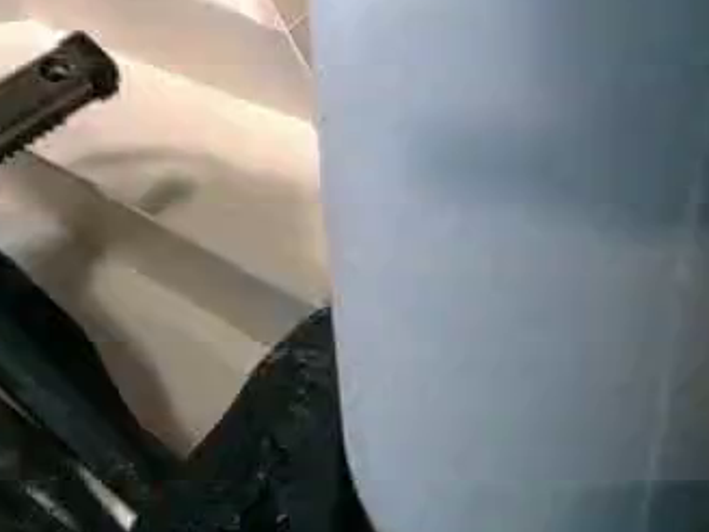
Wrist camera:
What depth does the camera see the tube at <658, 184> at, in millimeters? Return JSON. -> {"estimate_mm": 45}
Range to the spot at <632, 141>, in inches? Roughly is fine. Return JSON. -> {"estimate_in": 2}
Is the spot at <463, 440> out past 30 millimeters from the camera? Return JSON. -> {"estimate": true}
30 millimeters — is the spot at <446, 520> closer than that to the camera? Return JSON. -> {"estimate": false}
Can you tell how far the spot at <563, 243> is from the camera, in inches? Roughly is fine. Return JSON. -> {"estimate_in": 2}
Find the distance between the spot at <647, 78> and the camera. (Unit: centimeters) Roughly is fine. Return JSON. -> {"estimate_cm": 4}
